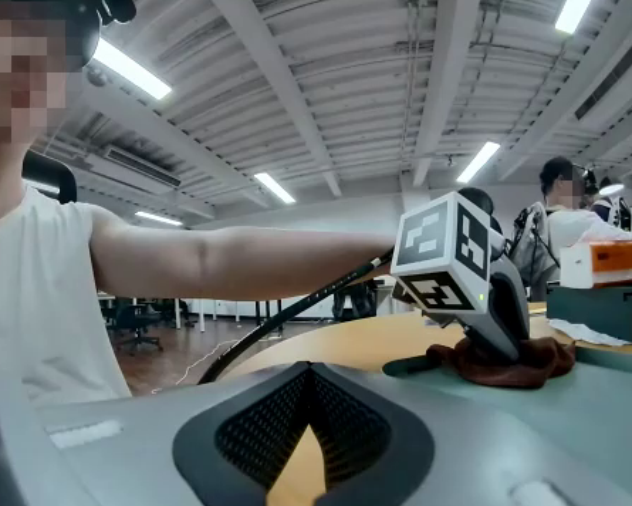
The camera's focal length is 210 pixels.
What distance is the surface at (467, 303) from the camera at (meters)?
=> roughly 0.15 metres
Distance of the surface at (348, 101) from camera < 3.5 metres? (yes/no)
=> yes
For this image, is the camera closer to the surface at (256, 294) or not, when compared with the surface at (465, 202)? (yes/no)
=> no
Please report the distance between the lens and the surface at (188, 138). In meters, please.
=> roughly 2.82 metres
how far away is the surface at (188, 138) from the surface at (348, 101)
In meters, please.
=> roughly 2.42 metres
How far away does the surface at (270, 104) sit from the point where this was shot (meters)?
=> roughly 2.46 metres
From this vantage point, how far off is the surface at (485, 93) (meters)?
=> roughly 1.94 metres
